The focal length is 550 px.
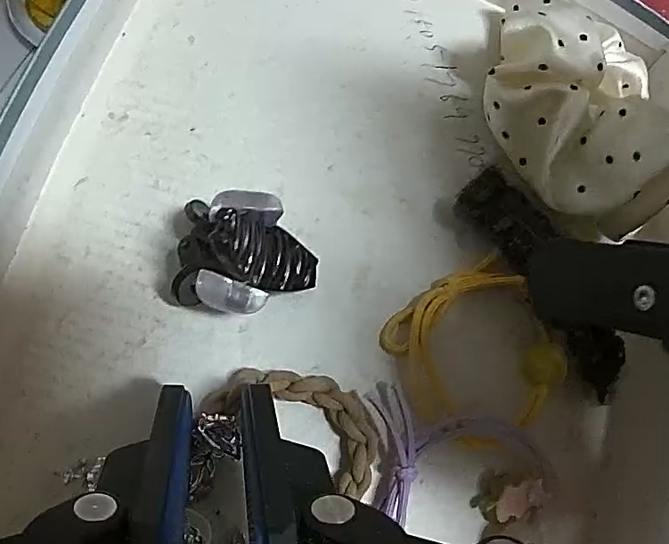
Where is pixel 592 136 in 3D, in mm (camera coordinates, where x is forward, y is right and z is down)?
(143, 76, -37)

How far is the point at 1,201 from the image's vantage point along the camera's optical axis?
11.5cm

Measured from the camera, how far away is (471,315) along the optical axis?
0.155 metres

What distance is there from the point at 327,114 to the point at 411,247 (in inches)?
1.84

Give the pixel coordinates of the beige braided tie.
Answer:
[325,408]

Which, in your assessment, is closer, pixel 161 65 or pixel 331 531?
pixel 331 531

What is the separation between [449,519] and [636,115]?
0.392 ft

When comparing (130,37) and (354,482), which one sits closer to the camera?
(354,482)

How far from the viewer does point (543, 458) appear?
150 millimetres

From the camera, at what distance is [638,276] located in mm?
104

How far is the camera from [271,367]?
13.8 cm

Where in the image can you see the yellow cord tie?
(452,328)

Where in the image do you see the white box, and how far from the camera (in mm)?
[53, 70], 121 mm

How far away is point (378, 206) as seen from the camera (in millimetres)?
157

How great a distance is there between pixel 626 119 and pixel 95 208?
0.149 meters

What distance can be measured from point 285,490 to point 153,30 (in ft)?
0.470

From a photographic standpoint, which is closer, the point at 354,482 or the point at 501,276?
the point at 354,482

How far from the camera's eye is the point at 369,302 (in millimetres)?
148

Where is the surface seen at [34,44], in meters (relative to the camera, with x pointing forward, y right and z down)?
(0.712, -0.453, -0.361)

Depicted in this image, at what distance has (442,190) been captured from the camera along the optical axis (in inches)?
6.44
